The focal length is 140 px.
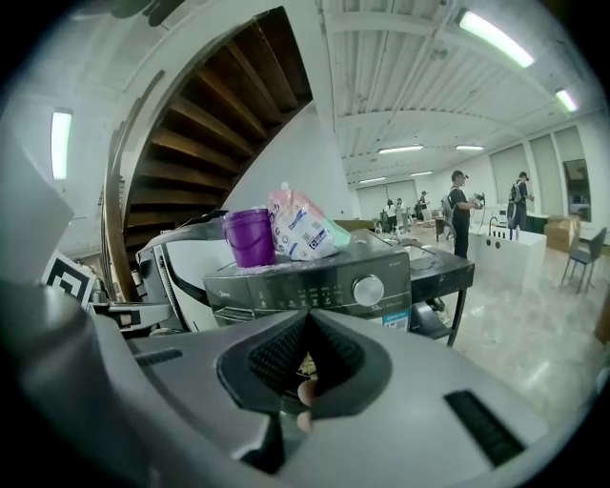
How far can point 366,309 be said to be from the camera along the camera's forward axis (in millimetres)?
291

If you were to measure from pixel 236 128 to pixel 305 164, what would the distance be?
34.58 inches

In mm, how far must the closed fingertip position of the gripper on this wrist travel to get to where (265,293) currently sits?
256

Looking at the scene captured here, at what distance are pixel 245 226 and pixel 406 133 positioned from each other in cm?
383.9

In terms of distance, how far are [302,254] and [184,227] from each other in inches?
26.92

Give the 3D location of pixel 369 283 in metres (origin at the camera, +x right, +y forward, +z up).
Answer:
(0.118, 0.271, -0.085)

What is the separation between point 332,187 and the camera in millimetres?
1703

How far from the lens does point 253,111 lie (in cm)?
113.8

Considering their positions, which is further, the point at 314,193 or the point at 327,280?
the point at 314,193

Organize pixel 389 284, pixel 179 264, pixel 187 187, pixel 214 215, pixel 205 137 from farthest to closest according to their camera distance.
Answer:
1. pixel 187 187
2. pixel 205 137
3. pixel 214 215
4. pixel 179 264
5. pixel 389 284

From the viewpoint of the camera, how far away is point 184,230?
57.8cm

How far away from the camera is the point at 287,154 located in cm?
161.5

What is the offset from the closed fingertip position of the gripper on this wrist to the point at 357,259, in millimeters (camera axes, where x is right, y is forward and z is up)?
(107, 187, 14)

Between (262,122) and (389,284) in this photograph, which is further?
(262,122)

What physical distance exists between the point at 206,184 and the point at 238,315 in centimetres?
160.1

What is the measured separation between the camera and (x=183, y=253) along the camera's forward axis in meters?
0.544

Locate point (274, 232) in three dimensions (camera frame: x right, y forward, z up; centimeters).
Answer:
(-10.5, 41.5, 2.7)

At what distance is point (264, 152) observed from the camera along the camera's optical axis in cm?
161.1

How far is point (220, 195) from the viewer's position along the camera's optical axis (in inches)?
69.31

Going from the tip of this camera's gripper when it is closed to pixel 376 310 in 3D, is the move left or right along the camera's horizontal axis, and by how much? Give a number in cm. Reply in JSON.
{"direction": "right", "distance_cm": 15.6}

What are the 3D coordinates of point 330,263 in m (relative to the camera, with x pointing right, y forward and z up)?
(0.043, 0.311, -0.049)

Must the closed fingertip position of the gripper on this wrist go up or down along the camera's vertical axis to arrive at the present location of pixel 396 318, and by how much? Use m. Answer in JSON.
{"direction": "down", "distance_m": 0.130}

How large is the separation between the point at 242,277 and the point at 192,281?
1.501ft

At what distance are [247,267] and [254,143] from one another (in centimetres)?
179.1

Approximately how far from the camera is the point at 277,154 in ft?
5.298

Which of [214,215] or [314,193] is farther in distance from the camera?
[314,193]

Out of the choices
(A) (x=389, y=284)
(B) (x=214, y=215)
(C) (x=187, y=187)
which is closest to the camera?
(A) (x=389, y=284)
